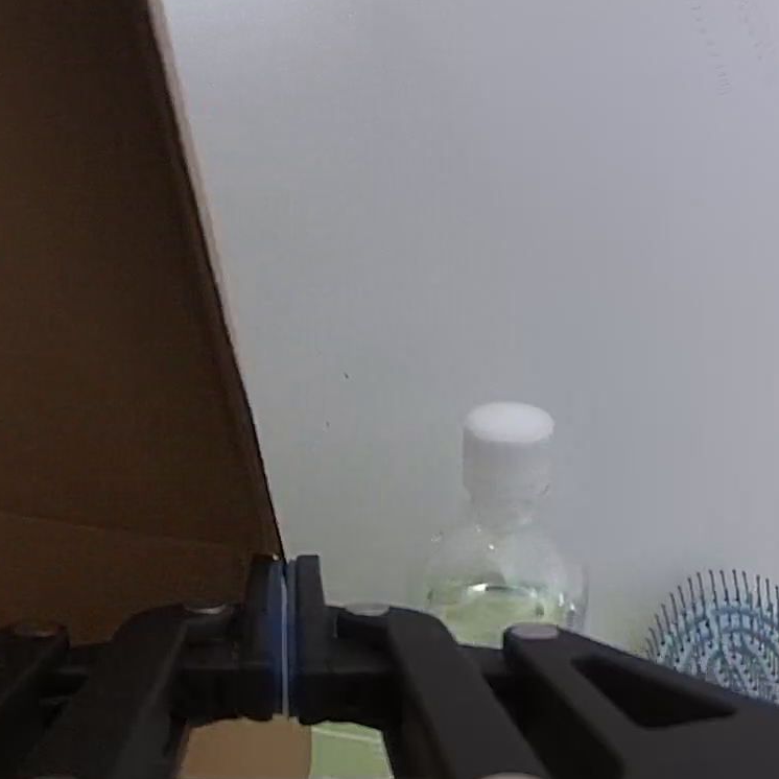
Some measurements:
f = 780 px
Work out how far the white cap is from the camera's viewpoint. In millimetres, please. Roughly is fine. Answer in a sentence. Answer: The camera is 213mm from the white cap.
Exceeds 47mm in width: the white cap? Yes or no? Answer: No
